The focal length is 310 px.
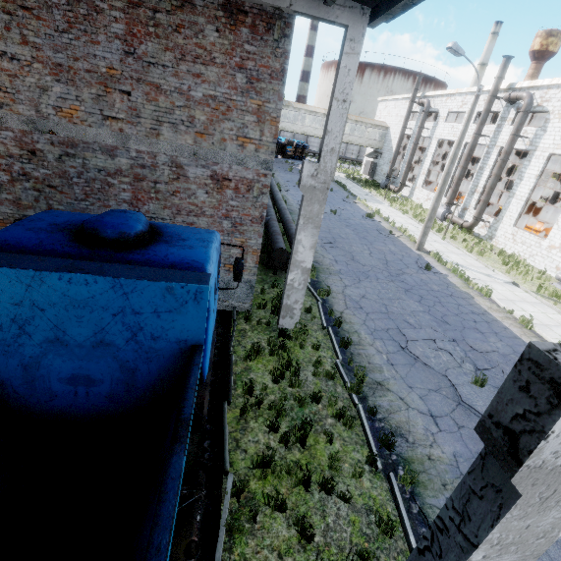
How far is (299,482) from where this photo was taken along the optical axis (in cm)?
556

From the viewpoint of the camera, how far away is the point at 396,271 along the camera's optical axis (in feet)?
50.8

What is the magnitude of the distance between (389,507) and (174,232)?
235 inches

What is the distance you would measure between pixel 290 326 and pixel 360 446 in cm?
401

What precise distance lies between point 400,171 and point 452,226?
49.8ft

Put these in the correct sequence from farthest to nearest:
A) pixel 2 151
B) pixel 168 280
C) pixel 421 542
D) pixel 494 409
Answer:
pixel 2 151
pixel 168 280
pixel 421 542
pixel 494 409

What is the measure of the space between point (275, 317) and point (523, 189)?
73.9ft

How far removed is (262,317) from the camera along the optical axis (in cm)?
1001

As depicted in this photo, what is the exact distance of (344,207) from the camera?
26519mm

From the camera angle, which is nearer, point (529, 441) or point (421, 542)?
point (529, 441)

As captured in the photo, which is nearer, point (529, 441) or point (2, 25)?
point (529, 441)

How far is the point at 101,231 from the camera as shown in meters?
4.26

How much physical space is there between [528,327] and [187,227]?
45.0ft

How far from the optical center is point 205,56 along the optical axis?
6.92 m

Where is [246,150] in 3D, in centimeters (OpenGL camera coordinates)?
(-86, 328, -791)

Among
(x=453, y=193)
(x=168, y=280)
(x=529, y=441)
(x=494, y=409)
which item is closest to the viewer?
(x=529, y=441)

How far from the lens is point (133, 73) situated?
22.8 feet

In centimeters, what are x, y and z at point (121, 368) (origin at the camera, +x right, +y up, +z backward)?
(-195, -108, -395)

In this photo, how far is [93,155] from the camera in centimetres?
763

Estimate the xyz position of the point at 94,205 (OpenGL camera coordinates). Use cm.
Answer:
(-474, 192, -818)

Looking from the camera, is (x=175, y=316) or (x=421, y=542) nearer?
(x=421, y=542)

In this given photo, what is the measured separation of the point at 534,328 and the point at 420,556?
13.4 metres

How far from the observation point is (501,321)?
12.5m
